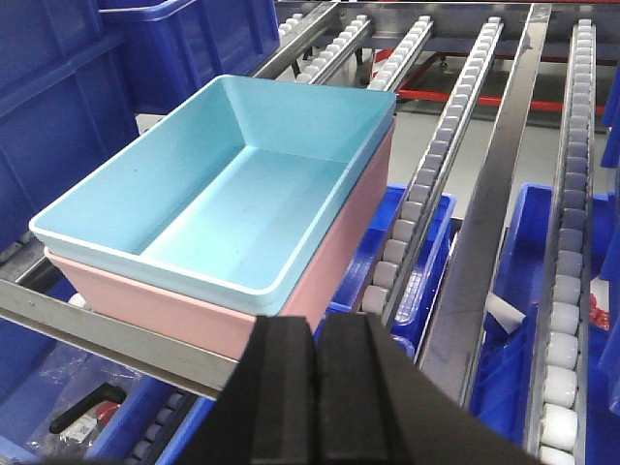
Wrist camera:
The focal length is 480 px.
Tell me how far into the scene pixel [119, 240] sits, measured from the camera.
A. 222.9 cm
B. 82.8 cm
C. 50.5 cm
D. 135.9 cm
C
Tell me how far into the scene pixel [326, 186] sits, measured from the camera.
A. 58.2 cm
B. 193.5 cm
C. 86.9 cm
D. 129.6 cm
A
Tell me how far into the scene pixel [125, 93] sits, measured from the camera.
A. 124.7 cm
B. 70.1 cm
B
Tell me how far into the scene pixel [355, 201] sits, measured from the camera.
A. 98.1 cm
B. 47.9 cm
B
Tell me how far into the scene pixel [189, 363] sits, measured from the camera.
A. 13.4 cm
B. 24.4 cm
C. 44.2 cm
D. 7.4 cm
C
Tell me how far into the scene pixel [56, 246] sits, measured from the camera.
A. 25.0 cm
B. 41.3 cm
B
